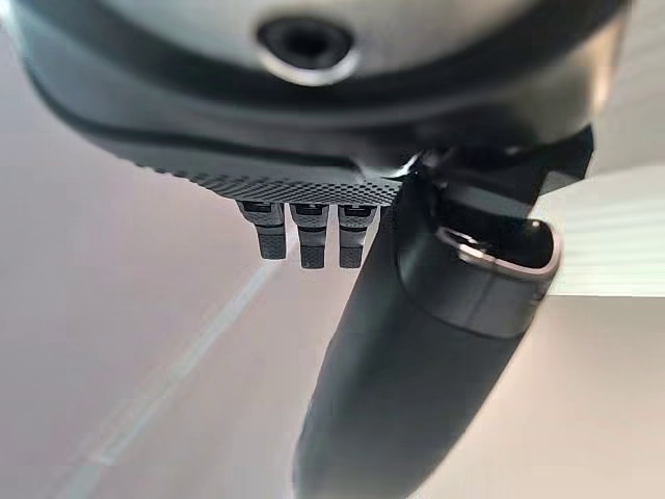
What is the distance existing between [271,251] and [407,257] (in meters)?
0.210

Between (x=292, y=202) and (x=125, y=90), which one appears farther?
(x=292, y=202)

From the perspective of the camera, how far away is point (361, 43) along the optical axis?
0.146 ft

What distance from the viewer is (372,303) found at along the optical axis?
6.4 cm

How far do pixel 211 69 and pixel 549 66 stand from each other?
1.98 inches

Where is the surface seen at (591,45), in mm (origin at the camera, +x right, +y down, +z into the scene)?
(57, -50, 73)

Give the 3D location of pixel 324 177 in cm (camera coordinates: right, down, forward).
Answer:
(-0.4, -1.6, 6.1)

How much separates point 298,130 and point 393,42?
1.8cm

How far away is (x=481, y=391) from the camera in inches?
2.55

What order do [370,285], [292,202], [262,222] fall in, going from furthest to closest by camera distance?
1. [262,222]
2. [292,202]
3. [370,285]

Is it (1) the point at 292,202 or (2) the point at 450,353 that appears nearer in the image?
(2) the point at 450,353

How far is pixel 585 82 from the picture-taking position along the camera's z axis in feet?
0.259

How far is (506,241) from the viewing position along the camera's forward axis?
2.21 inches

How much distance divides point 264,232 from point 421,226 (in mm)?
176

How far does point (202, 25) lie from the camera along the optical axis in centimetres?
4.1

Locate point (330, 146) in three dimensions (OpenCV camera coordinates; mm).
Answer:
(-3, -19, 53)

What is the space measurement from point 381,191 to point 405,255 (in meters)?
0.019

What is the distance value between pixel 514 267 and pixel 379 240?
0.081ft

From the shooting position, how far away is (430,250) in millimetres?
54

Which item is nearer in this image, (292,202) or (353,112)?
(353,112)

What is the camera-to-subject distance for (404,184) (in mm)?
61

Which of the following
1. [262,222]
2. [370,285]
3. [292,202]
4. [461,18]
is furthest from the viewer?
[262,222]

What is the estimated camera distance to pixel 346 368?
71 mm
